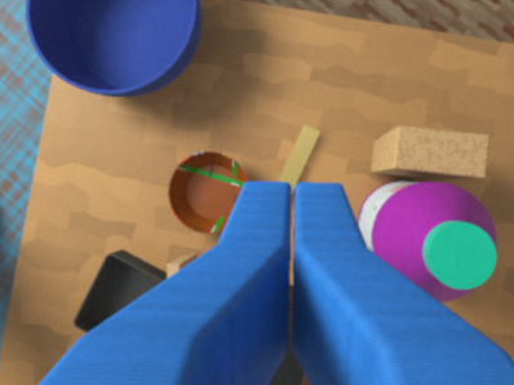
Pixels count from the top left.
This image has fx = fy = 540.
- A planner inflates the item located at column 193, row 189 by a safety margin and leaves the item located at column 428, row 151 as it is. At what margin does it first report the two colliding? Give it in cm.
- Roughly 9.4 centimeters.
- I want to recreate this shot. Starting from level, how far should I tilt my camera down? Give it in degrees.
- Roughly 84°.
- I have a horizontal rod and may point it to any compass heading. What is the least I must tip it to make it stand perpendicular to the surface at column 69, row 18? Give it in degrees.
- Roughly 17°.
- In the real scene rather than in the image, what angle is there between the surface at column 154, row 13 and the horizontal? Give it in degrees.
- Roughly 0°.
